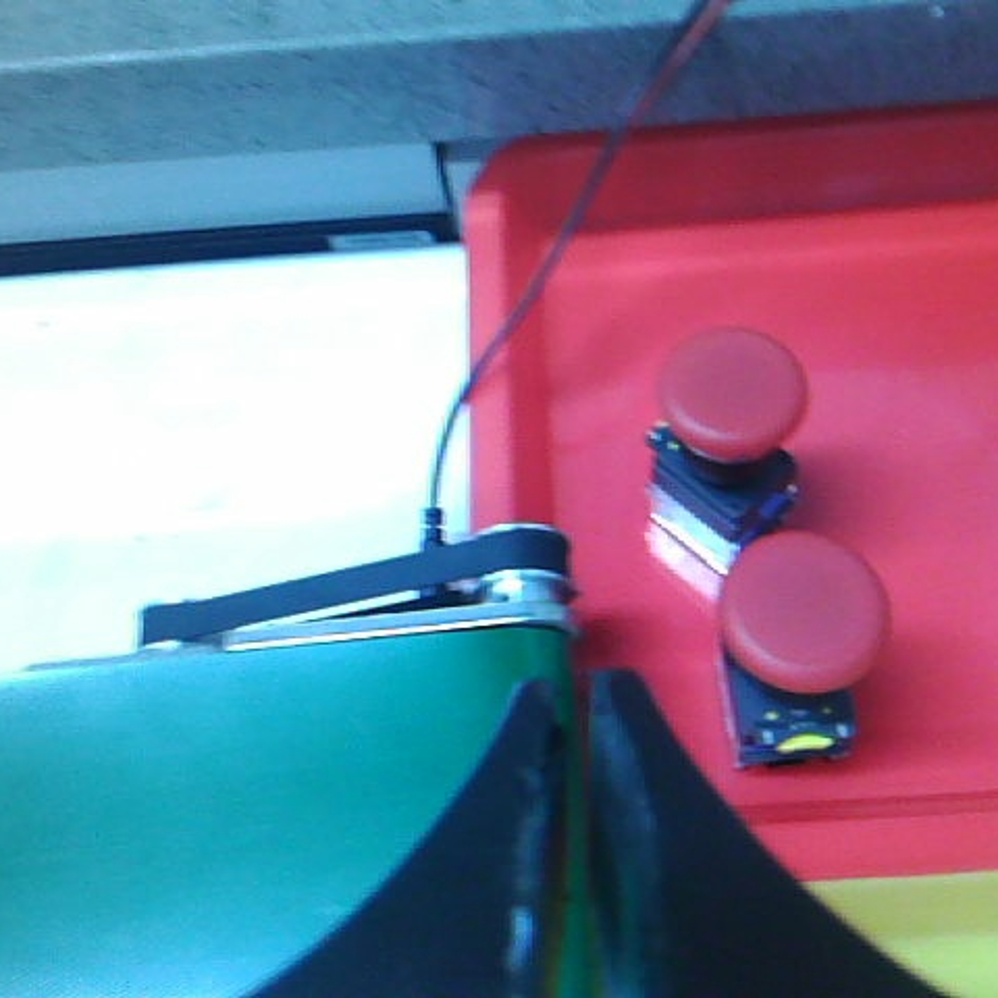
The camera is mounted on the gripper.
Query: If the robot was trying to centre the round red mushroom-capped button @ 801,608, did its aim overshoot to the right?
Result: no
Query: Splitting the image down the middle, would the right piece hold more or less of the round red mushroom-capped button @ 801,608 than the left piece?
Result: more
